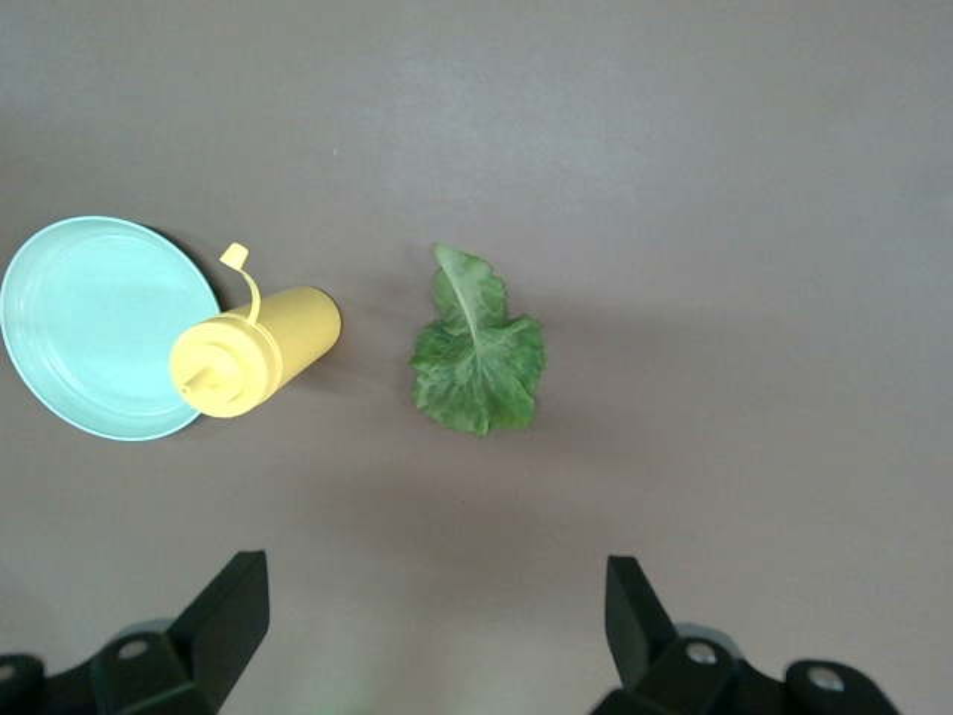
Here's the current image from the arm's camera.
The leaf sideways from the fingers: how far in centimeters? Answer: right by 1.3
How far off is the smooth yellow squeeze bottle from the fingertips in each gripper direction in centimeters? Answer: left by 13.3; up by 4.0; forward by 19.3
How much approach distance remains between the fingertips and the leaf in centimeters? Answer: 33.6
